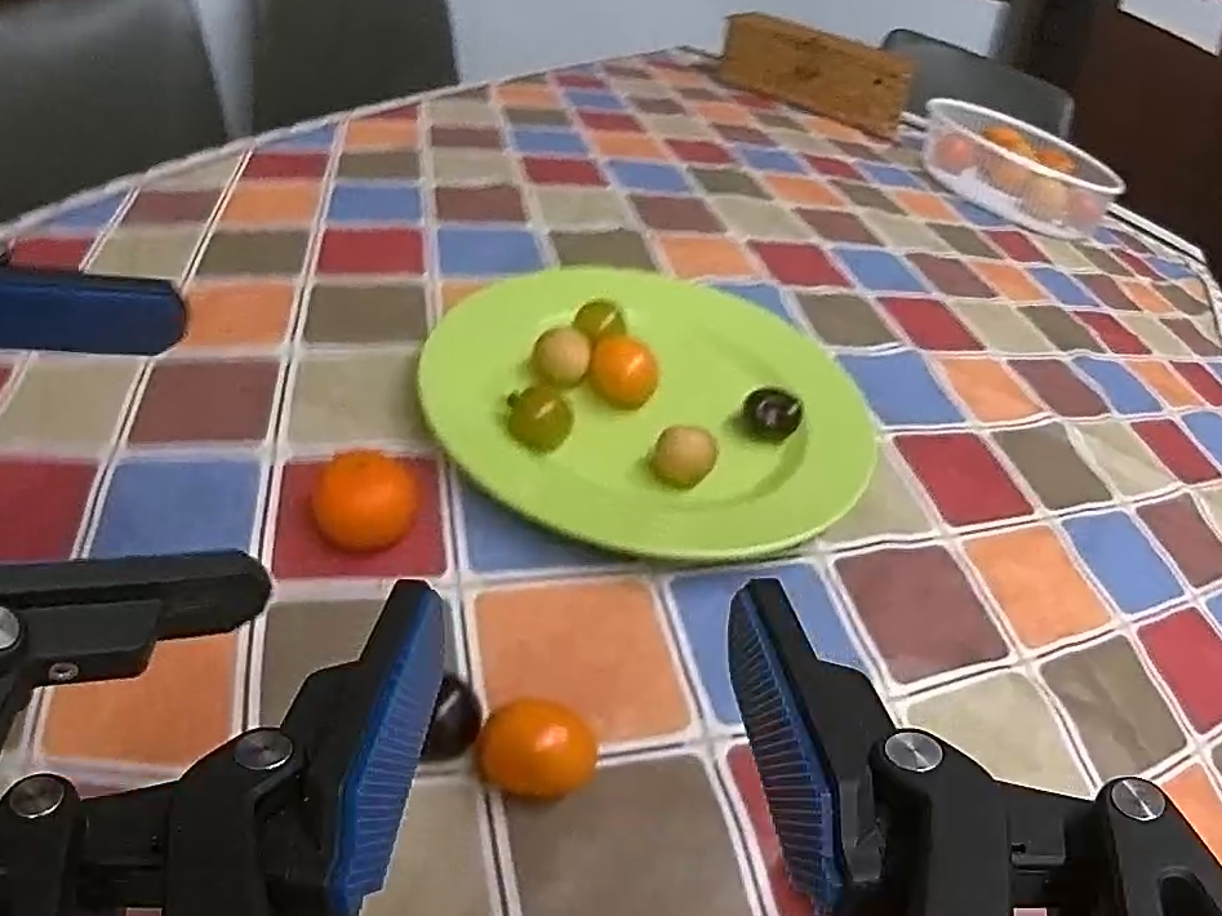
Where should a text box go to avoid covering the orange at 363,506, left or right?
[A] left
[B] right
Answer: B
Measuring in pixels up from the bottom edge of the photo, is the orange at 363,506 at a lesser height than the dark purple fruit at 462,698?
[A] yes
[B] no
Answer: B
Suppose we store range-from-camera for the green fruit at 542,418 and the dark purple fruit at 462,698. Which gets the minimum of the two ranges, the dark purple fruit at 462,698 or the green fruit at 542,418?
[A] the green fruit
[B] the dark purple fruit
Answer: B
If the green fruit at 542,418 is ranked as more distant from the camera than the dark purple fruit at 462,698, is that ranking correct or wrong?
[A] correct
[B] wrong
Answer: A
